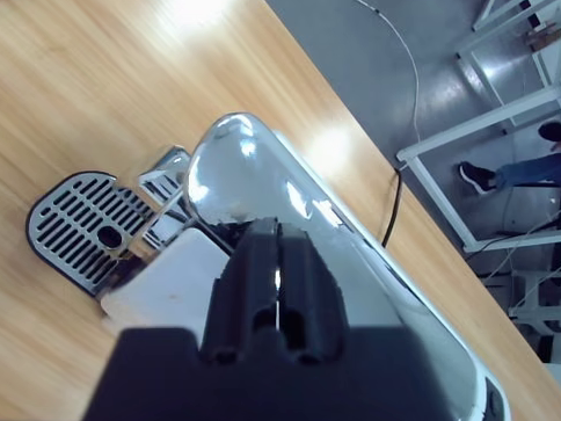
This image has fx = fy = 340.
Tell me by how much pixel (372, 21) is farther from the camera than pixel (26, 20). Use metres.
1.737
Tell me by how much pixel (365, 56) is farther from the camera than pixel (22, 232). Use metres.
1.652
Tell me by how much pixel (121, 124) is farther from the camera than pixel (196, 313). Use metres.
0.203
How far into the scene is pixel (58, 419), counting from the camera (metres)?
0.231
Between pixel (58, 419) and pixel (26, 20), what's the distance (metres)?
0.322
